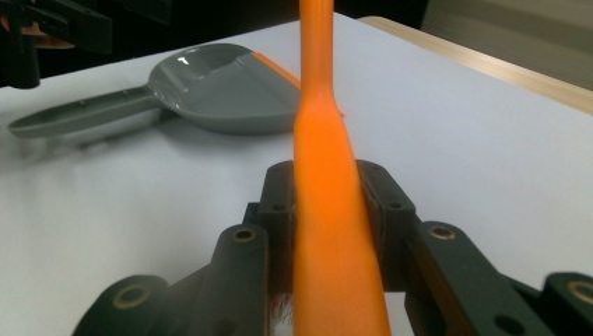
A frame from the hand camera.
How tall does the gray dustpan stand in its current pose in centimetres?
3.8 cm

